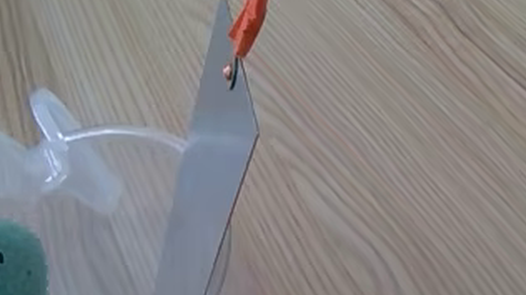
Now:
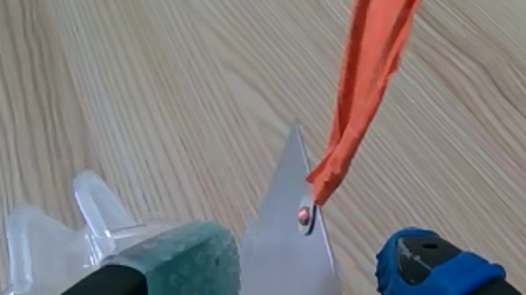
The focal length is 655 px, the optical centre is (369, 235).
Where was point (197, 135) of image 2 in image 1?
[162, 80]
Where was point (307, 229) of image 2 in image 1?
[230, 83]
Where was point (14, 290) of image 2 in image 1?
out of view
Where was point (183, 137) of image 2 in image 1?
[149, 82]
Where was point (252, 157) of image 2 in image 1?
hidden
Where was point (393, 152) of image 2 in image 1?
[352, 86]
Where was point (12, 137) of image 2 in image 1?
out of view
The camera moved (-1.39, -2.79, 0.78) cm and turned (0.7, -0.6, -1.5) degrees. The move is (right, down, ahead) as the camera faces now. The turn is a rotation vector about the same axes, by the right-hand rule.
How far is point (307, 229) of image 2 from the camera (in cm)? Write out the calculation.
Match in image 1: (230, 83)
Lens distortion: small
With the camera's turn undone = (230, 83) rotated by (-0.7, 0.6, 1.5) degrees = (241, 88)
Disparity in y = 88 - 229 = -141 px
Pixels from centre = 88 - 235 = -147 px
Depth = (focal length * move down - pixels from centre * move ahead) / disparity = (655 * (-2.79) - (-147) * 0.78) / (-141) = (-1827.45 - (-114.66)) / (-141) = -1712.79 / (-141) = 12.1 cm
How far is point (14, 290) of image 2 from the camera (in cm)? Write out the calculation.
Match in image 1: out of view, so can't triangulate
Depth: about 18.1 cm
